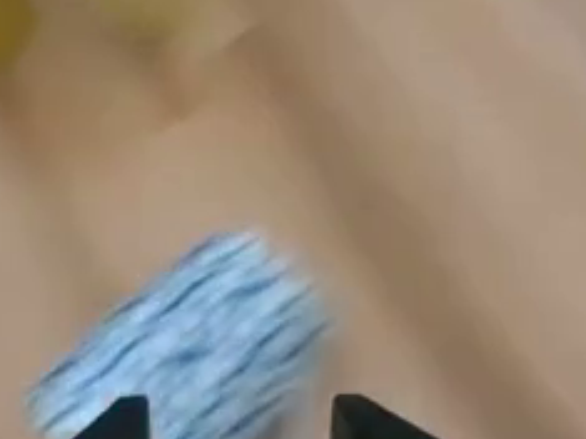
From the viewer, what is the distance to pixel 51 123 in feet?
1.458

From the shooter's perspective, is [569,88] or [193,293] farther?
[569,88]

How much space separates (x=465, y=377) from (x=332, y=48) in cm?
18.2

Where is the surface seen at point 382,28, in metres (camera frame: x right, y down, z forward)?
(0.043, -0.096, 0.429)

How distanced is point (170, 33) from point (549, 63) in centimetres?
19.6

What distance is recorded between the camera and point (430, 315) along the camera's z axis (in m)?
0.359

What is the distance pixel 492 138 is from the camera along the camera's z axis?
39.1cm

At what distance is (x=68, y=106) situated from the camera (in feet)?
1.467

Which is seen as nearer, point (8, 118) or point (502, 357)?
point (502, 357)

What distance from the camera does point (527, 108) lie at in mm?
394

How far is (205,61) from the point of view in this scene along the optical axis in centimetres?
44.2

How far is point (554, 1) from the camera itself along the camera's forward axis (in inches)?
16.37

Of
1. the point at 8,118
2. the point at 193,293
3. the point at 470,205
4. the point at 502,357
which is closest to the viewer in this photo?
the point at 193,293

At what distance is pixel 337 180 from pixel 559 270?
0.106 meters

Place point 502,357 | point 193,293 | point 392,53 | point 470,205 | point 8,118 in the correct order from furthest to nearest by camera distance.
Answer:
point 8,118 > point 392,53 > point 470,205 > point 502,357 > point 193,293

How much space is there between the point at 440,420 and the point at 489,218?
0.307 ft

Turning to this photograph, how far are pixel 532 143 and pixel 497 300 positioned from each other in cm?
7.7

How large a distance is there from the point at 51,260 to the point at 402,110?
0.191 meters

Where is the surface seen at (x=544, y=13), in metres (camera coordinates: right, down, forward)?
(0.117, -0.097, 0.414)

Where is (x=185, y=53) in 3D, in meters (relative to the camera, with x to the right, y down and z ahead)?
(-0.060, -0.090, 0.447)

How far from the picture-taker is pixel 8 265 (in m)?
0.410

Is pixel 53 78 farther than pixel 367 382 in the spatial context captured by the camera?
Yes

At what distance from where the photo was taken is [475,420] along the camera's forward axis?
337 millimetres
